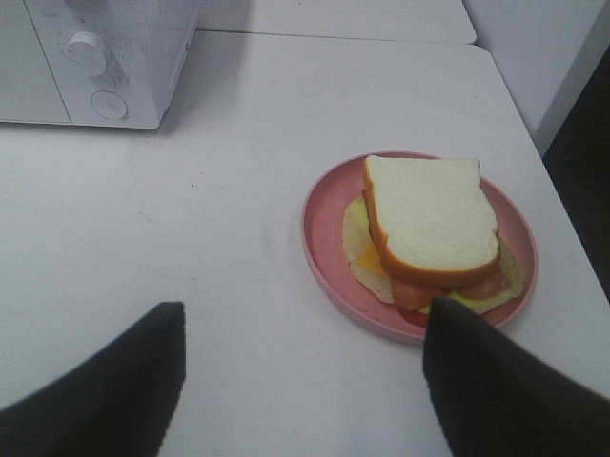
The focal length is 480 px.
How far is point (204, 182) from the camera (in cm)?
48.5
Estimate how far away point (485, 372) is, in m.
0.089
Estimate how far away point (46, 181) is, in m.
0.475
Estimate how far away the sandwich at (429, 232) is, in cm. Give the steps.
Real size ≈ 13.0 cm
Edges: (350, 264), (492, 208)
Size in pixels = √((492 - 350)² + (264 - 208)²) = 153 px
Depth = focal length × real size / size in pixels = 480 × 13.0 / 153 = 40.8 cm
